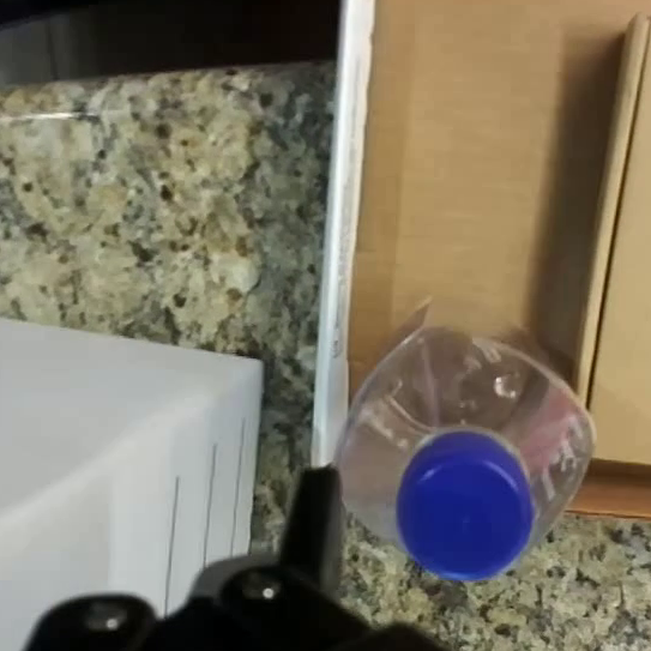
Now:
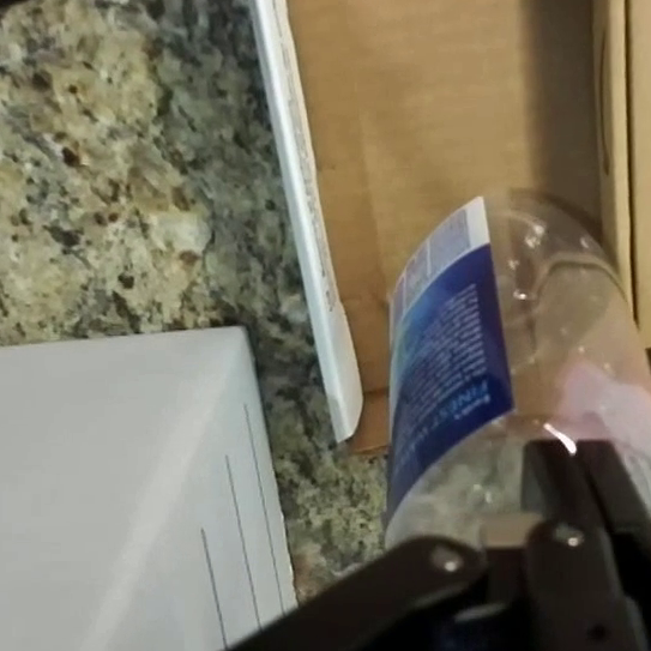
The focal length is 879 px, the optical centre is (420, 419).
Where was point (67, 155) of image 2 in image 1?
[164, 190]
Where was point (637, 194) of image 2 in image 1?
[604, 327]
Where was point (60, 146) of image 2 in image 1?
[161, 183]
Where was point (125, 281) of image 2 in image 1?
[178, 300]
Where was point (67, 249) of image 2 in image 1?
[141, 263]
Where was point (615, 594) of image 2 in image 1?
on the gripper
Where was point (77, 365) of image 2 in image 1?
[120, 349]
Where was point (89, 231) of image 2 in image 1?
[162, 254]
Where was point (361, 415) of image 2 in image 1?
[338, 456]
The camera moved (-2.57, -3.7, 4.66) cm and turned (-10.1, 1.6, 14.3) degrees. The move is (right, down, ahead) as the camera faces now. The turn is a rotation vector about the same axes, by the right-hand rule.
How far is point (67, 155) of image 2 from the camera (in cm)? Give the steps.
Match in image 1: (164, 190)
Lens distortion: small
Without the rotation = (164, 190) rotated by (10.1, -1.6, -14.3) degrees = (49, 94)
Parallax in y = 94 − 155 = -61 px
Pixels from centre = 94 − 419 = -325 px
Depth = (focal length × move down − pixels from centre × move ahead) ÷ parallax = (879 × (-3.7) − (-325) × 4.66) ÷ (-61) = (-3252.3 − (-1514.5)) ÷ (-61) = -1737.8 ÷ (-61) = 28.5 cm
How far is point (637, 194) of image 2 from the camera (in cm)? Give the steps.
Match in image 1: (604, 327)
Lens distortion: small
Without the rotation = (604, 327) rotated by (10.1, -1.6, -14.3) degrees = (536, 126)
Parallax in x = 536 − 637 = -101 px
Pixels from centre = 536 − 420 = 116 px
Depth = (focal length × move right − pixels from centre × move ahead) ÷ parallax = (879 × (-2.57) − 116 × 4.66) ÷ (-101) = (-2259.03 − 540.56) ÷ (-101) = -2799.59 ÷ (-101) = 27.7 cm
